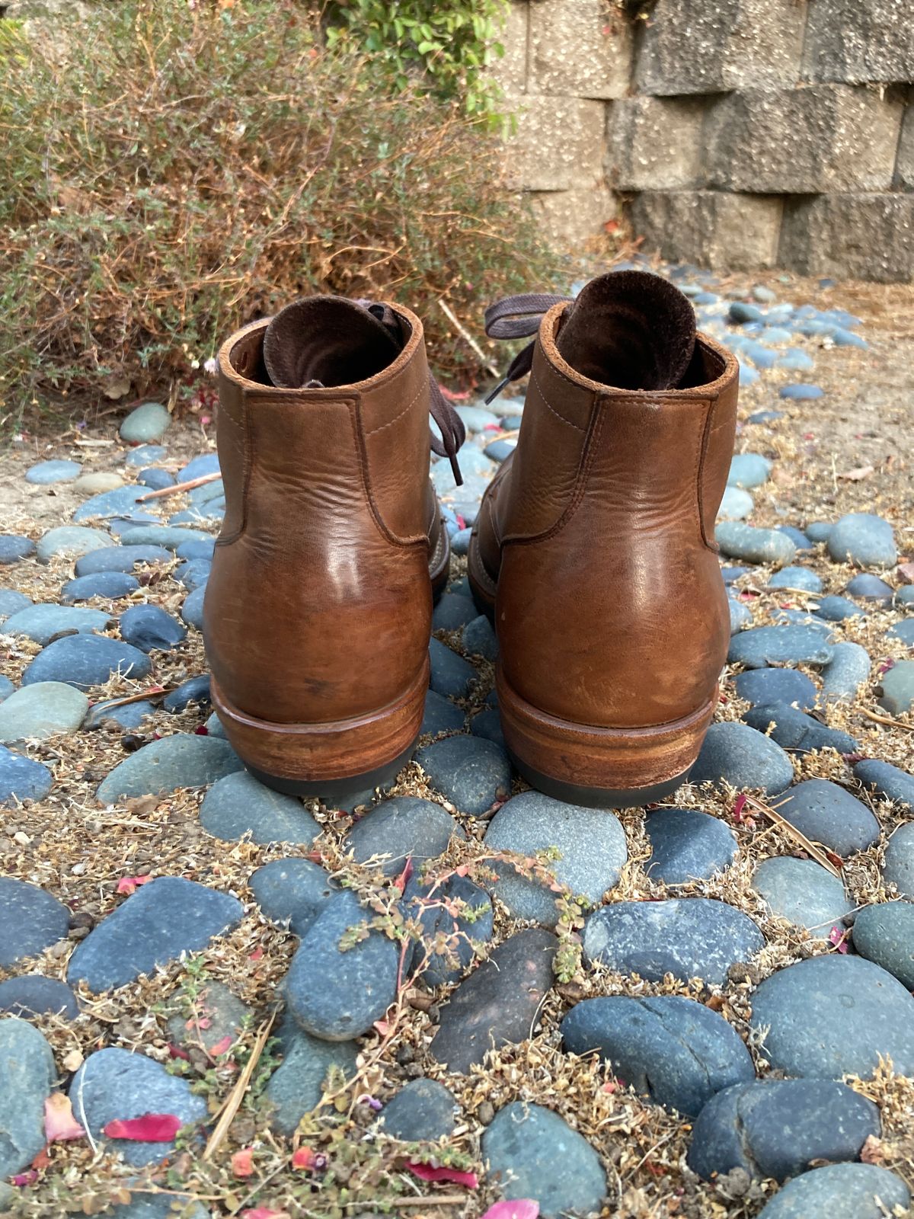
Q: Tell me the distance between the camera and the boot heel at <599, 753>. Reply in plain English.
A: Somewhere near 52.6 centimeters.
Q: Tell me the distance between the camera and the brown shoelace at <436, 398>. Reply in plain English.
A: Somewhere near 61.4 centimeters.
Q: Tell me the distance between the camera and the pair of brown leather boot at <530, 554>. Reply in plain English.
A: Somewhere near 53.9 centimeters.
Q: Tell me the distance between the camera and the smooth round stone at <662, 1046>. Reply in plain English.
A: Somewhere near 45.5 centimeters.
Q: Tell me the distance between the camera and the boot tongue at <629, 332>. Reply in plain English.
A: Somewhere near 55.4 centimeters.
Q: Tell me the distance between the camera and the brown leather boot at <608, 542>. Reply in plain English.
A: Somewhere near 51.4 centimeters.
